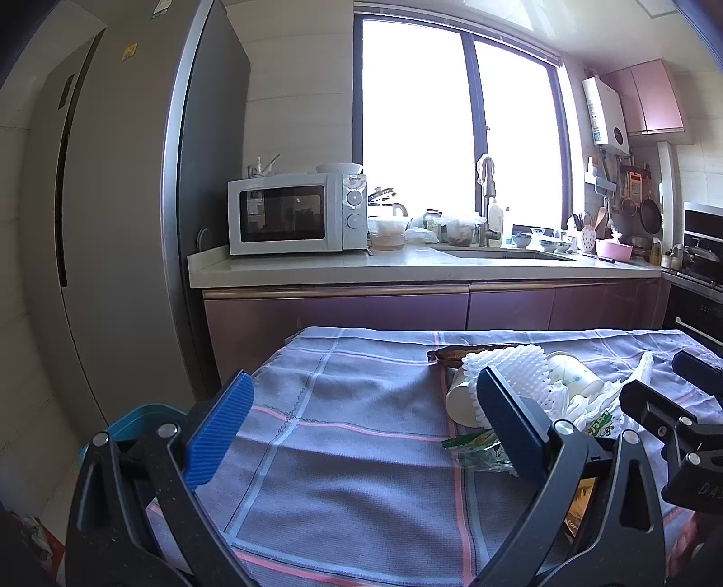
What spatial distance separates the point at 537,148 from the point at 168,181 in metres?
1.896

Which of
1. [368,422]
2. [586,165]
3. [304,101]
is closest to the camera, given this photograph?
[368,422]

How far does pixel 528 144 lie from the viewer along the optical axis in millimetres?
1339

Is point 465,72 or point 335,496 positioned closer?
point 335,496

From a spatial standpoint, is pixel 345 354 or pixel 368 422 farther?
pixel 345 354

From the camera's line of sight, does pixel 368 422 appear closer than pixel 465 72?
Yes

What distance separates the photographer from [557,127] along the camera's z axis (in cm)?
131.3

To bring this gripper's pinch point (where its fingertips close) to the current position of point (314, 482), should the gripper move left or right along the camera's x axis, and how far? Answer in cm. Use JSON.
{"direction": "left", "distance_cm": 4.2}

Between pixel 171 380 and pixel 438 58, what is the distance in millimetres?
1936

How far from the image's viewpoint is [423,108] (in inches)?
48.17

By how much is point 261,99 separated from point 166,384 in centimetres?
124.8

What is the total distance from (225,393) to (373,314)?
0.642 meters

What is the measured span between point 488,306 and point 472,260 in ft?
0.494

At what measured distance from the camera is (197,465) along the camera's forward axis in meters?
0.059

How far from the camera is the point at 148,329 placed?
0.576m

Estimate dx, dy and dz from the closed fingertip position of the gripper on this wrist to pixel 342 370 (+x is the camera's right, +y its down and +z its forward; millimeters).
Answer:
(-30, 73, 237)

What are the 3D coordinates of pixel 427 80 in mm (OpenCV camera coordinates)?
(345, -1157, 1177)

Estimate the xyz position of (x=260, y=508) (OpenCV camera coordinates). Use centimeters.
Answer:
(-8.2, 17.0, 15.7)

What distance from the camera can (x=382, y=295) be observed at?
2.343ft

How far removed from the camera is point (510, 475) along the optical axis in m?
0.183

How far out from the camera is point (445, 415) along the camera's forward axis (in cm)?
27.7

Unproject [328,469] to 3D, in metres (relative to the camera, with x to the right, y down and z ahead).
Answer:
(-0.031, 0.155, 0.204)

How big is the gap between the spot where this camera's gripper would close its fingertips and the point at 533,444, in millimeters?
86

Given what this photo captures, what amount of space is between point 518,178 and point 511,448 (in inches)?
68.66

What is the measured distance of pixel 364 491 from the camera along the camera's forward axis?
0.600 ft

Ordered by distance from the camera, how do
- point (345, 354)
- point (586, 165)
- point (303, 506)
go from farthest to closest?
point (586, 165)
point (345, 354)
point (303, 506)

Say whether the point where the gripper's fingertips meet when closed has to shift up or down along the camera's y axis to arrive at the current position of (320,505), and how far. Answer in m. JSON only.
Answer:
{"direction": "down", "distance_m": 0.133}
